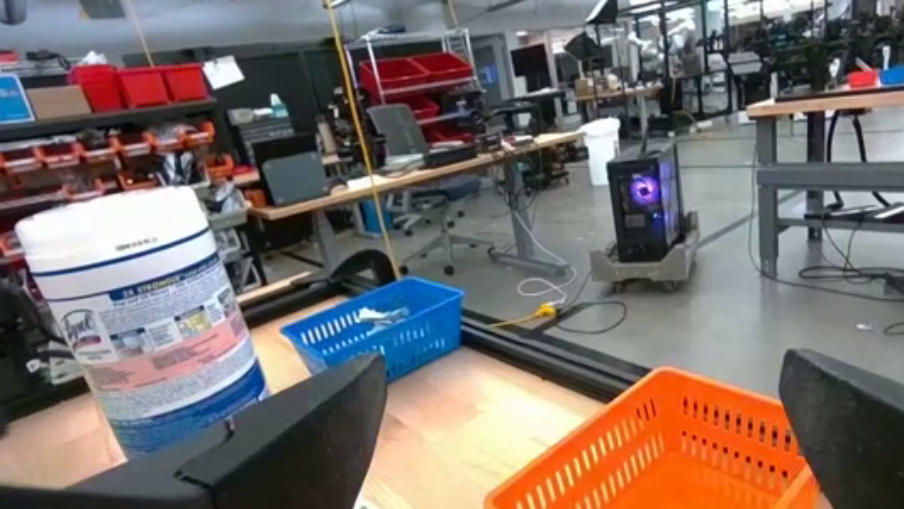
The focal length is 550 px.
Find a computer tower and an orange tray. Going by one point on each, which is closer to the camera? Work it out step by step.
Computer tower: at (645, 173), depth ≈ 237.4 cm
Orange tray: at (670, 492), depth ≈ 32.3 cm
Depths: 32.3 < 237.4
Closer to the camera: orange tray
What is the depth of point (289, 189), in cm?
194.8
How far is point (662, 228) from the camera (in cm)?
243.7
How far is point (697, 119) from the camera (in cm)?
453.3
